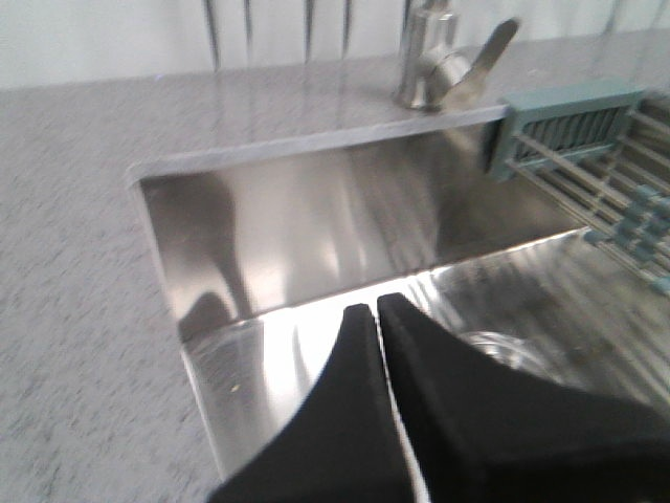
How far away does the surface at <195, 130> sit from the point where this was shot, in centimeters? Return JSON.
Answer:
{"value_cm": 43.3}
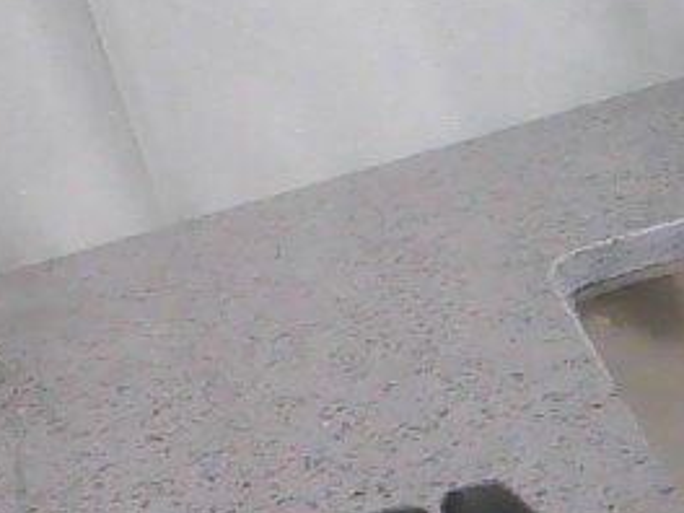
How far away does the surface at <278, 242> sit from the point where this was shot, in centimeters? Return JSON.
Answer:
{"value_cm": 63.0}
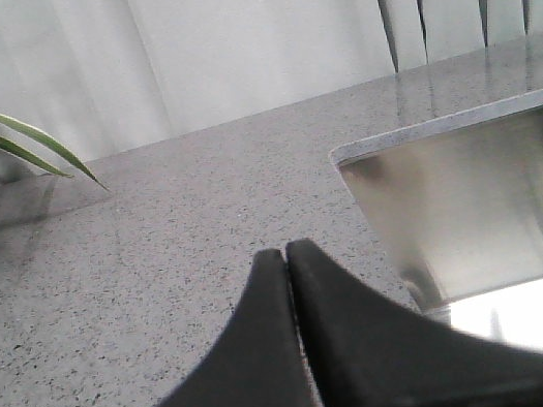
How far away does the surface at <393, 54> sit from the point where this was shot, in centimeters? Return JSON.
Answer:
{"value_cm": 69.4}
